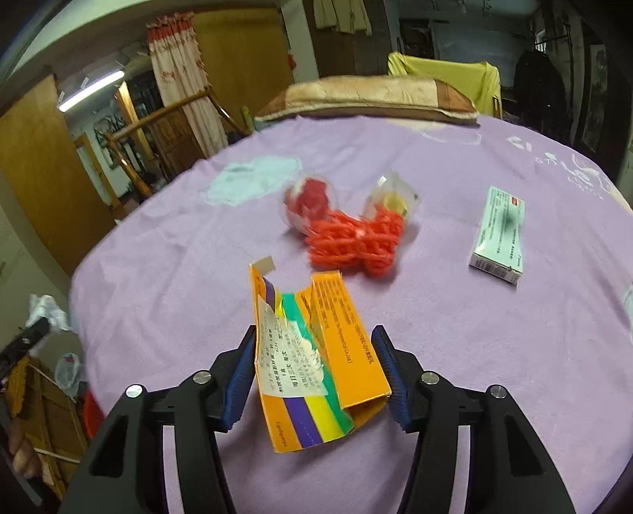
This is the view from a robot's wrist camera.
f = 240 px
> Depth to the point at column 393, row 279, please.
The point at column 393, row 279 sits about 0.168 m away.
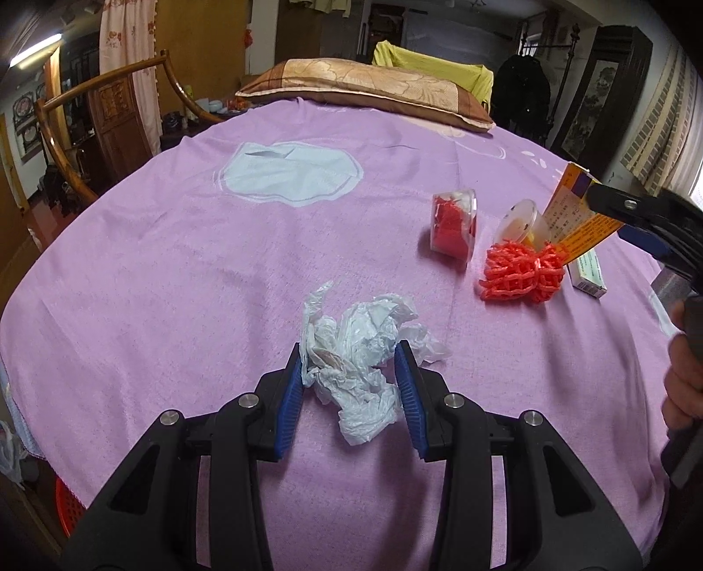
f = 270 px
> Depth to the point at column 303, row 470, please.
The point at column 303, row 470 sits about 0.091 m away.
